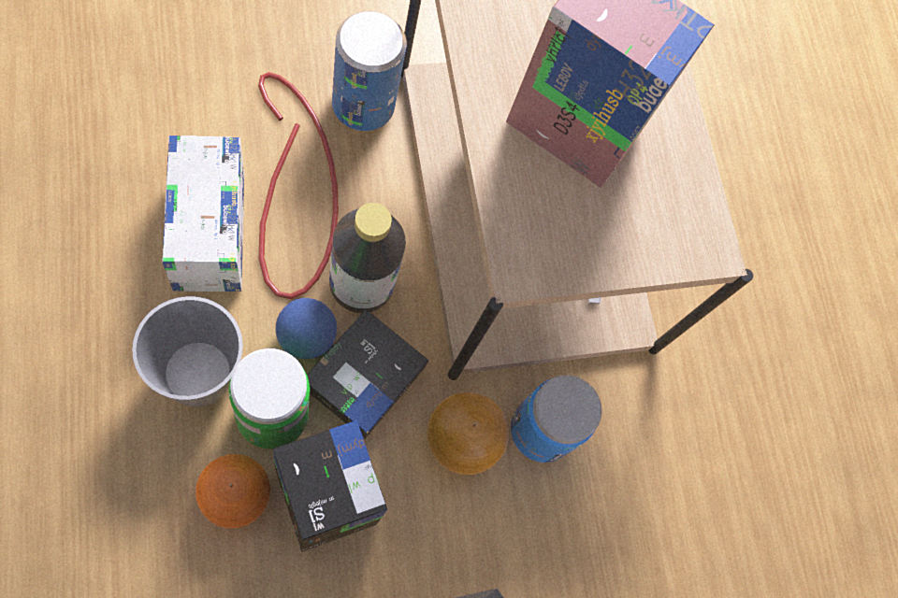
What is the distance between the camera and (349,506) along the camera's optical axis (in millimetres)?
763

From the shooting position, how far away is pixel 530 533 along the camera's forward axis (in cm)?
89.6

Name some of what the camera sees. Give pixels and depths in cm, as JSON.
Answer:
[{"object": "can", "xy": [367, 69], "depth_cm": 89.3}]

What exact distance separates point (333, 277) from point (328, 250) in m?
0.059

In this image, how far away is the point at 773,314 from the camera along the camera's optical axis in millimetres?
1006

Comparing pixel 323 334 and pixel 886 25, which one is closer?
pixel 323 334

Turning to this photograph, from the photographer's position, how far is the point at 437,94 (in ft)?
3.326

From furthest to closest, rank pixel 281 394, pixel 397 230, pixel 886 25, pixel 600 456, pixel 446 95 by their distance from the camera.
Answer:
pixel 886 25, pixel 446 95, pixel 600 456, pixel 397 230, pixel 281 394

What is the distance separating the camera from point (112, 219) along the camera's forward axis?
0.935 metres

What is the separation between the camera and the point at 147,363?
836 millimetres

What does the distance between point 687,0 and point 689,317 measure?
0.446 m

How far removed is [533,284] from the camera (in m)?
0.741

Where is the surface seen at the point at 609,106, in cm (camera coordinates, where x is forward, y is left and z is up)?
(68.6, -11.4, 13.6)

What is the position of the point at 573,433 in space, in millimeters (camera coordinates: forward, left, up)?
(827, -107, -115)

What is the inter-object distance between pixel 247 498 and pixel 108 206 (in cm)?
32.8

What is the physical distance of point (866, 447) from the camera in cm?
97.3

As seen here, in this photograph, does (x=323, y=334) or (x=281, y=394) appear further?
(x=323, y=334)

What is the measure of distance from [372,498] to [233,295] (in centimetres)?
27.1
